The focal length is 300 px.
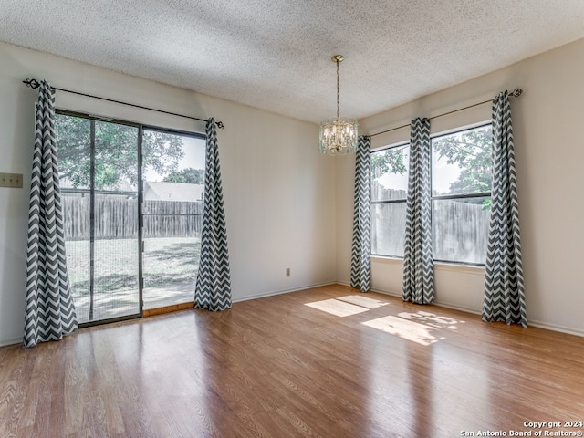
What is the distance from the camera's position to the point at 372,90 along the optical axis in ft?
13.7

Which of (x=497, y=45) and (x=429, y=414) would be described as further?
(x=497, y=45)

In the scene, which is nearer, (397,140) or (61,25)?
(61,25)

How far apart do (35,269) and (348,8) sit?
3.73 meters

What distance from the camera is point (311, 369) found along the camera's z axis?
2.41 m

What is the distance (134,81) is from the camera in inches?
146

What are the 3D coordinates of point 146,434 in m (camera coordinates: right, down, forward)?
(-0.80, 1.19, 1.67)

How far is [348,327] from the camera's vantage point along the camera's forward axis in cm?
337

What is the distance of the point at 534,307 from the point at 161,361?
384 centimetres

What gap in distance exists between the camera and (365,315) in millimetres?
3789

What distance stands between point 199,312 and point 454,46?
423 cm

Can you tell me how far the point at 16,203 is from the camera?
3.02m

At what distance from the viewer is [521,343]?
285cm

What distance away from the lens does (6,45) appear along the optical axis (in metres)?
2.99

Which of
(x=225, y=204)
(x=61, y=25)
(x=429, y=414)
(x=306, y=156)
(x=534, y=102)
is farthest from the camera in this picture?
(x=306, y=156)

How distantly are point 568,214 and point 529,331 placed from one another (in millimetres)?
1271

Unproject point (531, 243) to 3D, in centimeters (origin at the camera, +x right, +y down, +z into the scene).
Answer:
(266, 27, 336)

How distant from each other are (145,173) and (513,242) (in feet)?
14.5

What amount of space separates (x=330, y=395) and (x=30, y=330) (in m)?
2.85

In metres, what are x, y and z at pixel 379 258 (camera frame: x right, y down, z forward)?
(1.43, 0.65, 4.98)

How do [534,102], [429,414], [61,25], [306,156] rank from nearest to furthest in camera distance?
[429,414] < [61,25] < [534,102] < [306,156]

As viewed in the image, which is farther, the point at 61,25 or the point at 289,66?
the point at 289,66

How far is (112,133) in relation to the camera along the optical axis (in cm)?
356
